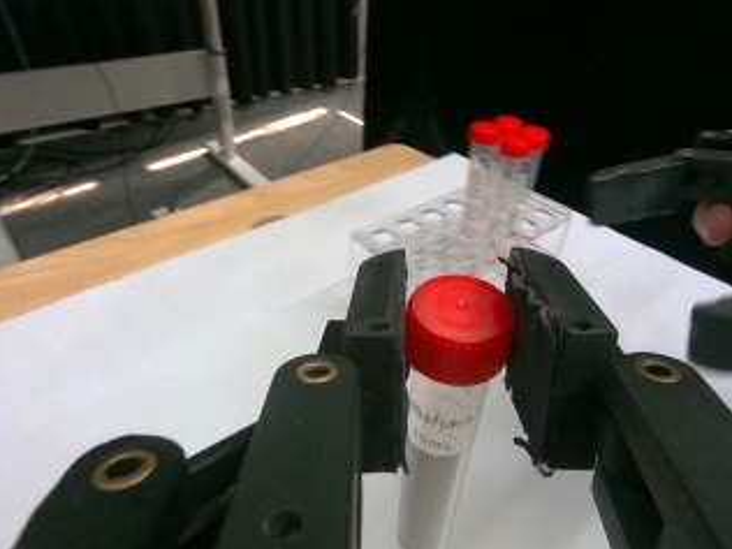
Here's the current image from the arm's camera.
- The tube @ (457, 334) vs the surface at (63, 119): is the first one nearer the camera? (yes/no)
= yes
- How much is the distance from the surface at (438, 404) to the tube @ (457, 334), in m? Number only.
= 0.020
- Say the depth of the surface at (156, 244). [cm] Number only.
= 48.2
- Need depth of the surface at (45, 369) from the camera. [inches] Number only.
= 13.3
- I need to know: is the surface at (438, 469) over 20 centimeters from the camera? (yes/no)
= no
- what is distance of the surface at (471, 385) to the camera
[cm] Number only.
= 8.9
